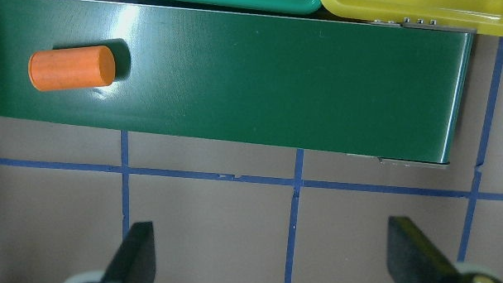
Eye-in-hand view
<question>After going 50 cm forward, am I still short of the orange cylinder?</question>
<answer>no</answer>
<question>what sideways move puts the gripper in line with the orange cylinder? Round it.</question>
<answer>20 cm to the left</answer>
